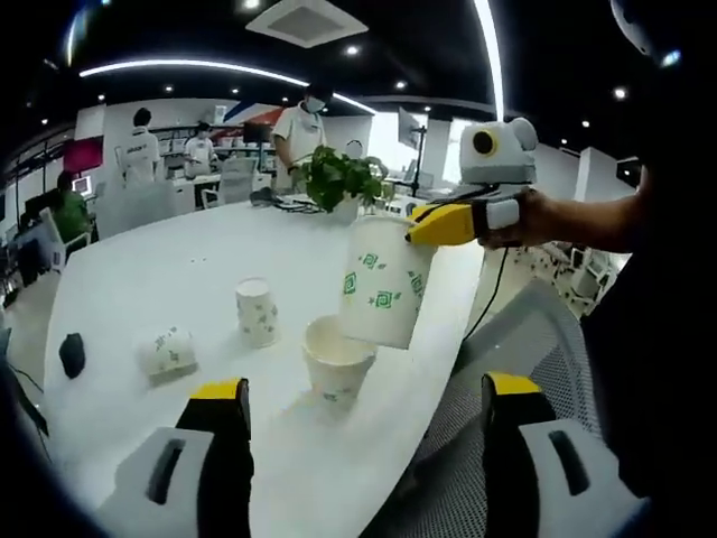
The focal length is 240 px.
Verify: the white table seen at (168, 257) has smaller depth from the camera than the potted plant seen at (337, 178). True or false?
True.
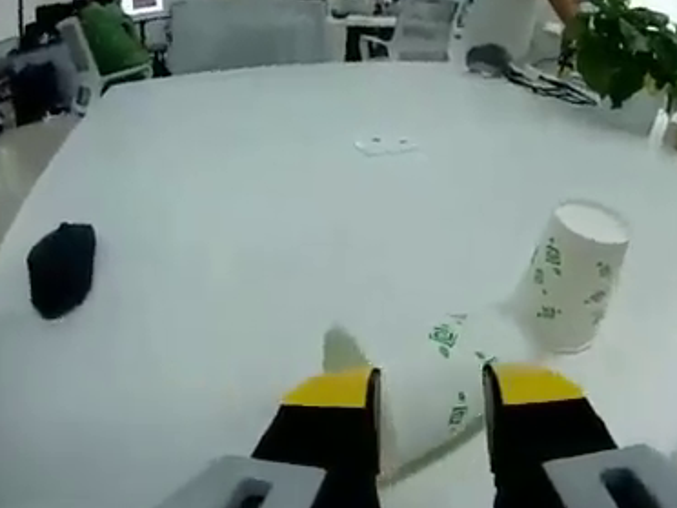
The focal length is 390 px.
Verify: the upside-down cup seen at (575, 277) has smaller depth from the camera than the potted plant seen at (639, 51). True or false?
True.
